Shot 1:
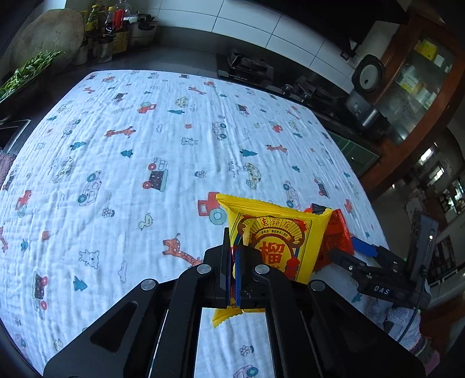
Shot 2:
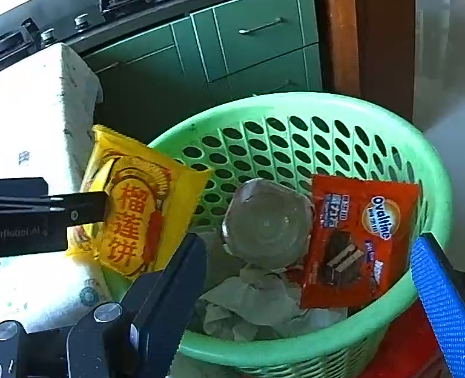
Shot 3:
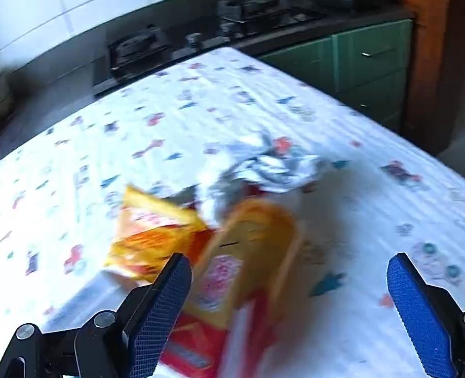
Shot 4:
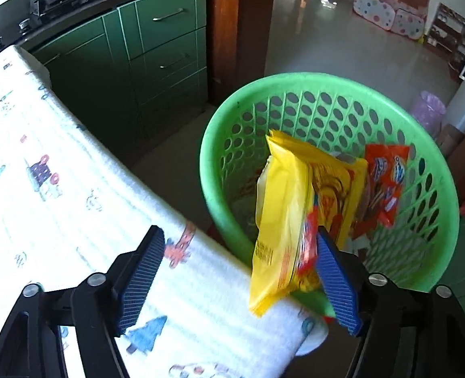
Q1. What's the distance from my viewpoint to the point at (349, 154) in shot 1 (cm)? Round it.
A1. 84 centimetres.

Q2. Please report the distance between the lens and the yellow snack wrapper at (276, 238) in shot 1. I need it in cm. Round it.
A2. 11 centimetres.

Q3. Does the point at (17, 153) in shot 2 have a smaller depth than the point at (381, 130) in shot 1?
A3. Yes.

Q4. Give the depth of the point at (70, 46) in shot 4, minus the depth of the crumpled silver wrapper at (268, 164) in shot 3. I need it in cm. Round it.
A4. 29 centimetres.

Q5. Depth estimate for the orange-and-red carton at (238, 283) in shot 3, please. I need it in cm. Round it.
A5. 18 centimetres.

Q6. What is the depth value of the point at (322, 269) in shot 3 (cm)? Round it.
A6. 24 centimetres.

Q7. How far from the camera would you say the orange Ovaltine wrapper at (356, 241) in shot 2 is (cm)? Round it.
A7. 28 centimetres.

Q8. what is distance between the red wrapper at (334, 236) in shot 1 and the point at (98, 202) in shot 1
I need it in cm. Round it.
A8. 32 centimetres.

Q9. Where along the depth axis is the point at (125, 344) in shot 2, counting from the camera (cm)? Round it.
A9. 8 centimetres.

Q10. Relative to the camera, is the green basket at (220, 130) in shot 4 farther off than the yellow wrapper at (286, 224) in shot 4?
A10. Yes.

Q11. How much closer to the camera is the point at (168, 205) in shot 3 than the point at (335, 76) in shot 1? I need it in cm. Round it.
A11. 68 centimetres.

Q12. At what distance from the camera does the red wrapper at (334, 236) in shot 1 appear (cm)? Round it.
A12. 23 centimetres.

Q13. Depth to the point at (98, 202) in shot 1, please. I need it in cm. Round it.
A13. 16 centimetres.

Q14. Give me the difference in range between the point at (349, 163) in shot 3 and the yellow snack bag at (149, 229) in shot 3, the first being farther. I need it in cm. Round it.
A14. 6 centimetres.

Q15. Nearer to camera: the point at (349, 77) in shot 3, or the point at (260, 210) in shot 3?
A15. The point at (260, 210) in shot 3.

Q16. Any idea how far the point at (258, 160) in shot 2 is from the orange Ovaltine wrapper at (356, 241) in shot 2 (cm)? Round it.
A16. 16 centimetres.

